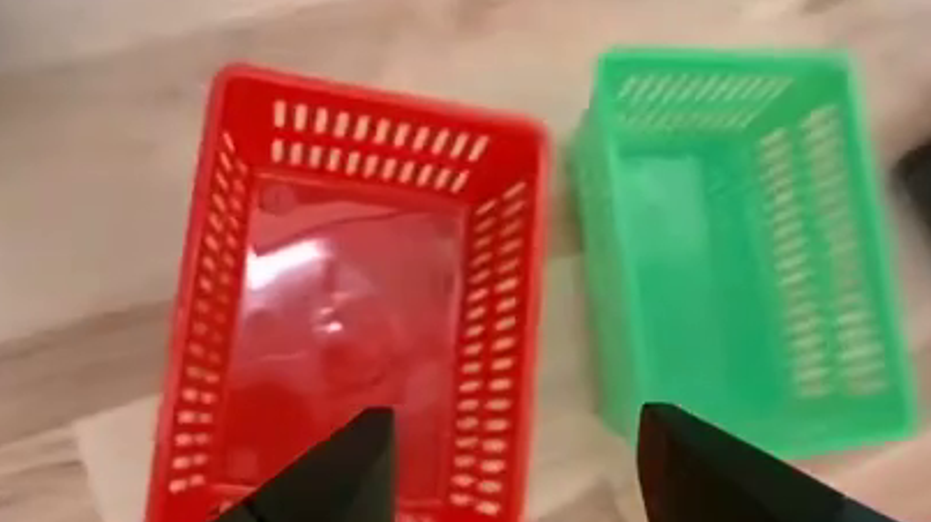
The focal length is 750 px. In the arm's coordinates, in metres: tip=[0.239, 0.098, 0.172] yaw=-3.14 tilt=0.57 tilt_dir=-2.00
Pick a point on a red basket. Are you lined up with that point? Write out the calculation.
Red basket: pixel (349, 315)
Going straight down, the gripper lands at: (350, 437)
Gap right in the image ≈ -0.002 m
Gap up in the image ≈ 0.047 m
Image right, in the arm's axes = (cos(yaw), sin(yaw)) = (cos(-3.14), sin(-3.14)) = (-1.000, -0.002)
Image up, in the arm's axes = (-sin(yaw), cos(yaw)) = (0.002, -1.000)
Move = gap right * image right + gap up * image up = -0.002 * (-1.000, -0.002) + 0.047 * (0.002, -1.000) = (0.002, -0.047) m
Goal = tip + move = (0.239, 0.098) + (0.002, -0.047) = (0.241, 0.051) m
Length of the move = sqrt(0.002^2 + (-0.047)^2) = 0.047 m
Lined up (within 0.02 m)? 0.047 >= 0.02, so no
